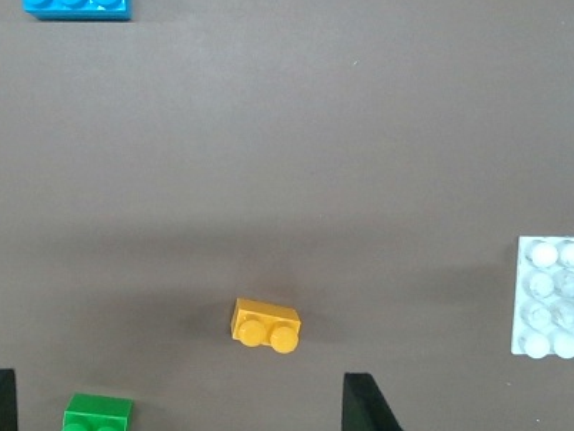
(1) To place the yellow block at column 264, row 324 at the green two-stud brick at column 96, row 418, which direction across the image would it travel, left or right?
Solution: left
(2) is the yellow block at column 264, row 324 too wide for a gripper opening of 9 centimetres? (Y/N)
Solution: N
